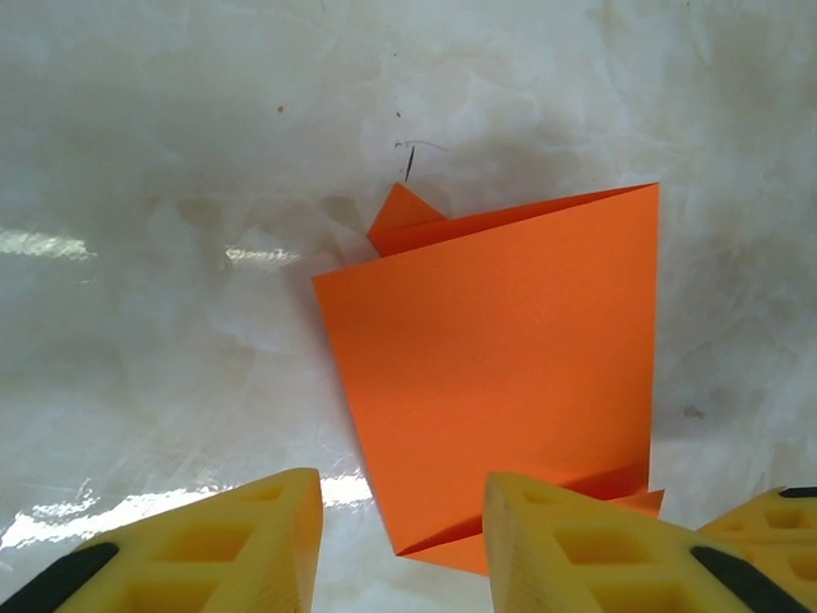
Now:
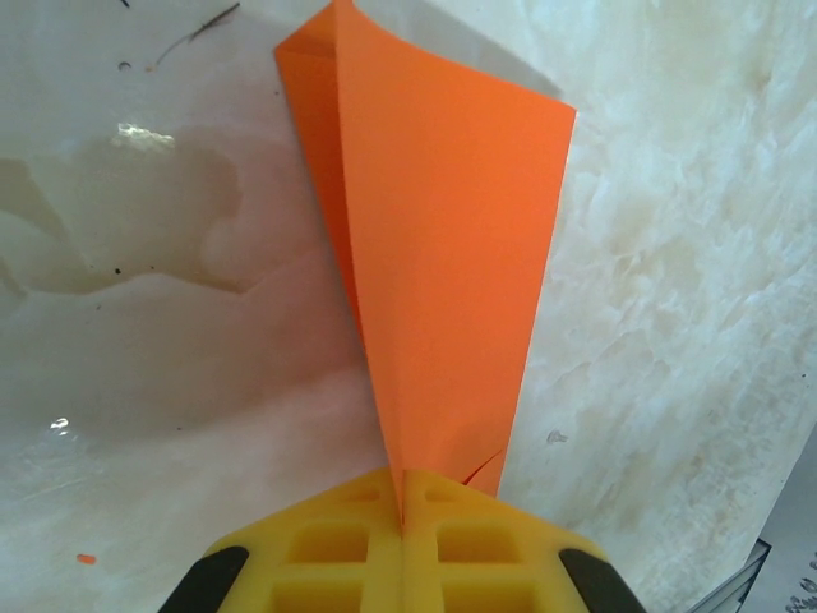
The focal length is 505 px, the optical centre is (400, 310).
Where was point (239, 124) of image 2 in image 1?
[451, 170]
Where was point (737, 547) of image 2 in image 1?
out of view
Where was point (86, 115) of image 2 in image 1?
[380, 171]
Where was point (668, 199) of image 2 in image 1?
[755, 201]
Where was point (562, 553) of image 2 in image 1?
on the gripper
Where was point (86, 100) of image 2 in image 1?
[380, 163]
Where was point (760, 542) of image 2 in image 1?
out of view
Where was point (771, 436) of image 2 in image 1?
out of view
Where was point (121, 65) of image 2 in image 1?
[396, 144]
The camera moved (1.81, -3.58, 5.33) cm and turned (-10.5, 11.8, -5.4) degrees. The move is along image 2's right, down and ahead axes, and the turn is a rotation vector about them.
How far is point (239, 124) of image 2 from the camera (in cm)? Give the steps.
In image 1: (451, 170)
Lens distortion: small
Corrected for the turn = (451, 170) rotated by (10.5, -11.8, 5.4) degrees = (365, 65)
Parallax in x = 365 − 239 = 126 px
Pixels from centre = 365 − 400 = -35 px
Depth = (focal length × move right − pixels from centre × move ahead) / parallax = (505 × 1.81 − (-35) × 5.33) / 126 = (914.05 − (-186.55)) / 126 = 1100.6 / 126 = 8.7 cm
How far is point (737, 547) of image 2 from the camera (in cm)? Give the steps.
In image 1: out of view, so can't triangulate
Estimated depth ≈ 45.7 cm
